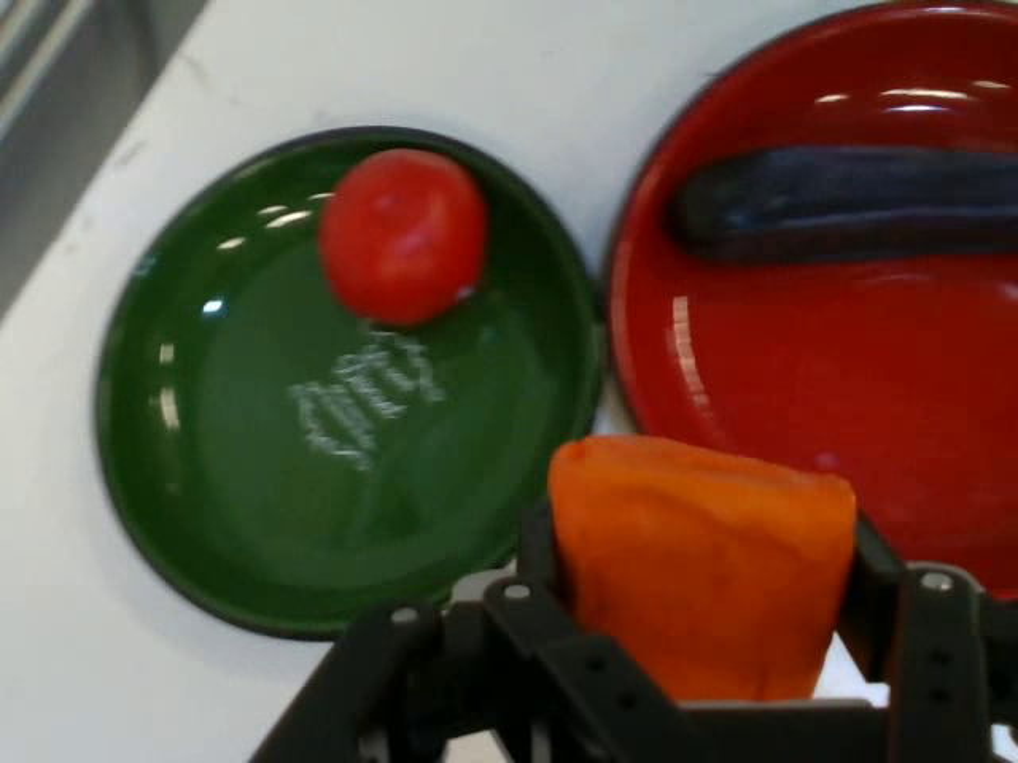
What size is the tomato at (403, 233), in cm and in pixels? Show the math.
Real size ≈ 7.2 cm
Edges: (403, 150), (403, 325)
Size in the image = 325 − 150 = 175 px
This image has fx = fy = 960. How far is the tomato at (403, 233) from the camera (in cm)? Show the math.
Depth = focal length × real size / size in the image = 960 × 7.2 / 175 = 39.5 cm
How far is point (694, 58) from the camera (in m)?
0.45
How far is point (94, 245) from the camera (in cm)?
48.3
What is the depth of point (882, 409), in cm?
39.2
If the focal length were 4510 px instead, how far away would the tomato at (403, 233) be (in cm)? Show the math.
Depth = focal length × real size / size in the image = 4510 × 7.2 / 175 = 185.6 cm
